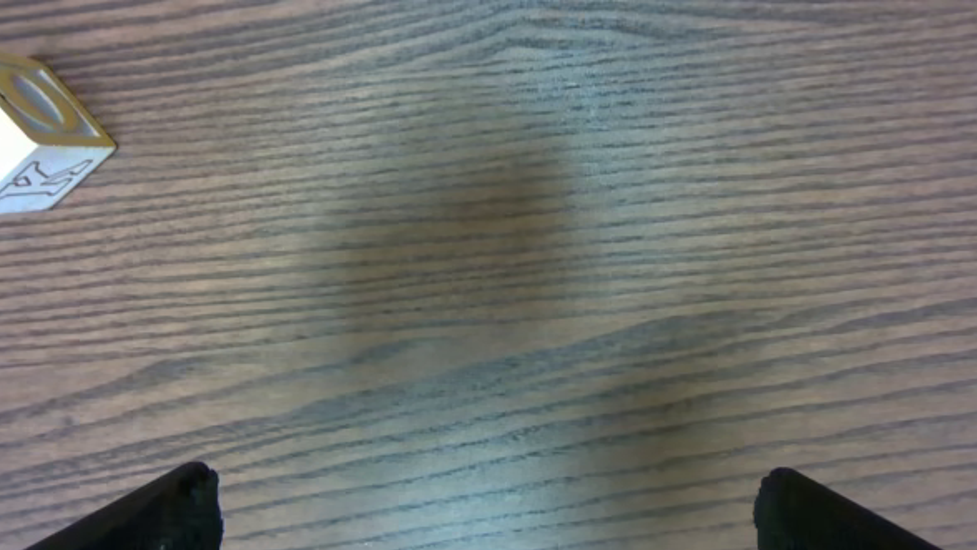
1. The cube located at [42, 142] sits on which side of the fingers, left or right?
Confirmed: left.
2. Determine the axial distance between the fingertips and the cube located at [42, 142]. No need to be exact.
Around 6 cm forward.
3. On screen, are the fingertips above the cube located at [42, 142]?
No.
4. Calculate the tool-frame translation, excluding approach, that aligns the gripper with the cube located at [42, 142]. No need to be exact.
It's 11 cm left and 5 cm up.
